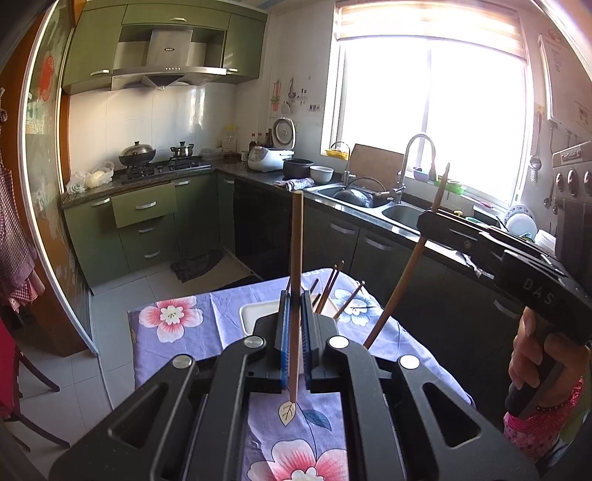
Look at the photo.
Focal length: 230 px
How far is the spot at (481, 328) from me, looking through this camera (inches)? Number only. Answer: 24.2
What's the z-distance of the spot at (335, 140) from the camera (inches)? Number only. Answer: 65.4
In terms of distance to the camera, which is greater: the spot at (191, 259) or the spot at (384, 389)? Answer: spot at (191, 259)
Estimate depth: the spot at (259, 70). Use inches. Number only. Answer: 66.6
